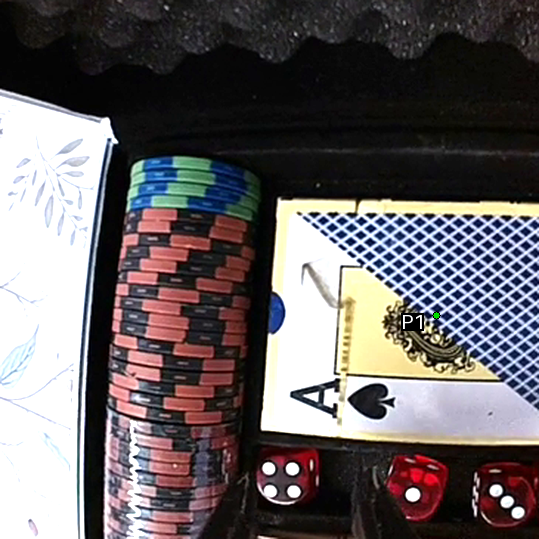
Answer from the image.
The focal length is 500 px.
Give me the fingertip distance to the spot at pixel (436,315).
2 in in a straight line.

